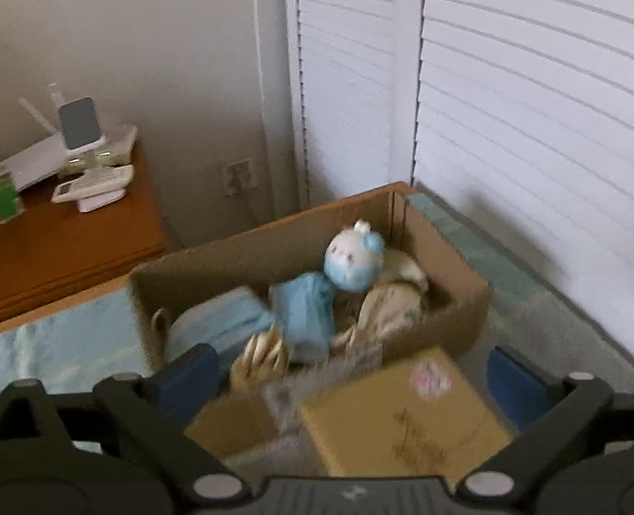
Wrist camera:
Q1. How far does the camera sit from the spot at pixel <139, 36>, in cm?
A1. Close to 74.8cm.

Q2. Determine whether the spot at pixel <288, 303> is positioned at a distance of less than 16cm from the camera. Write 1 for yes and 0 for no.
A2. 0

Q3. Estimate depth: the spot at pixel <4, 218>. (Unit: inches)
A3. Its depth is about 24.1in.

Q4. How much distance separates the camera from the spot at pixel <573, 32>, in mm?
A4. About 277mm.

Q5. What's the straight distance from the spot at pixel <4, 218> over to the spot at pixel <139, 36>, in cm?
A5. ~40.9cm

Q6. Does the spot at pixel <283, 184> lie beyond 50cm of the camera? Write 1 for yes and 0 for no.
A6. 1

